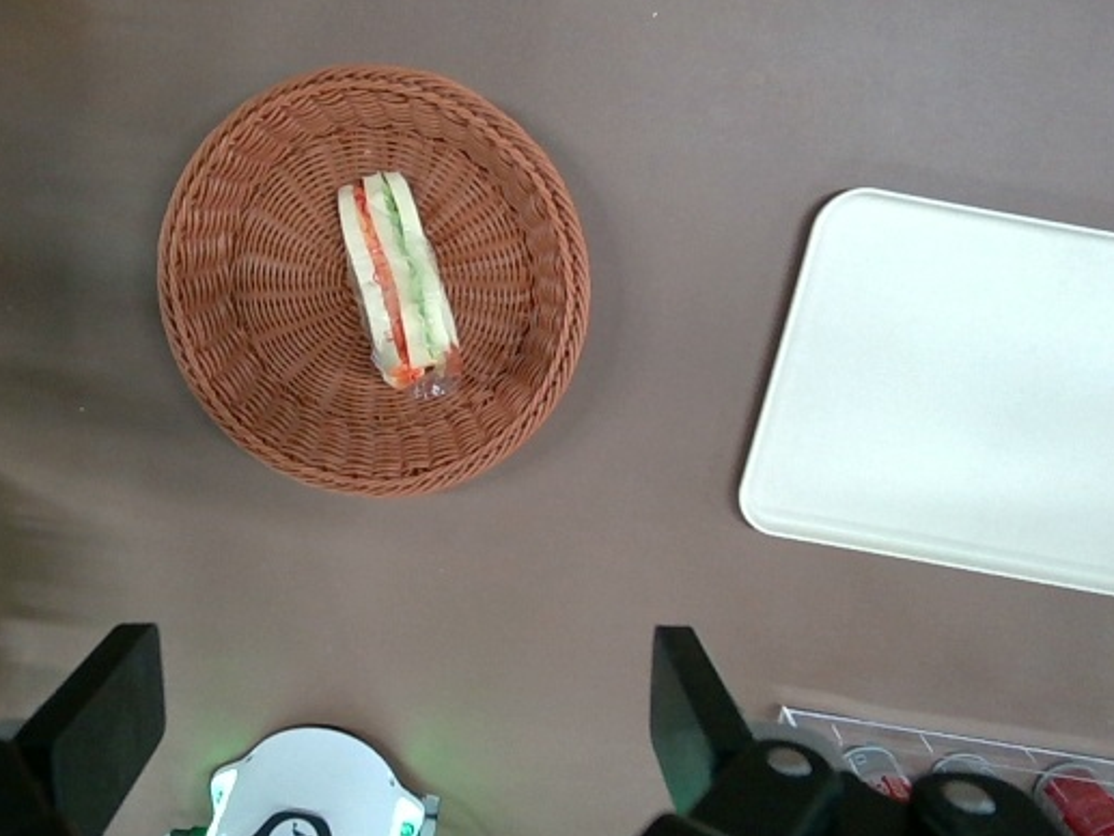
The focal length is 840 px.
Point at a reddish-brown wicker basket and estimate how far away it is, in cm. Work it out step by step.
Location: (261, 311)
Edge pixels: (160, 281), (587, 281)
Size in pixels = 587 − 160 = 427 px
Real size ≈ 29.0 cm
Depth = focal length × real size / size in pixels = 840 × 29.0 / 427 = 57.0 cm
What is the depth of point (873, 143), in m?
0.574
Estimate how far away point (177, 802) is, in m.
0.752
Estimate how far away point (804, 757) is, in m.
0.104
